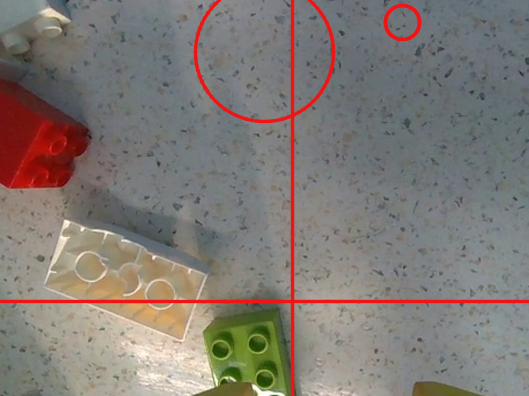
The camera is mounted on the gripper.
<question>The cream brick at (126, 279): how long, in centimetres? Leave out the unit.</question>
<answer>6.3</answer>
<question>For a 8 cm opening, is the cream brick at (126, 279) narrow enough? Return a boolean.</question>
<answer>True</answer>
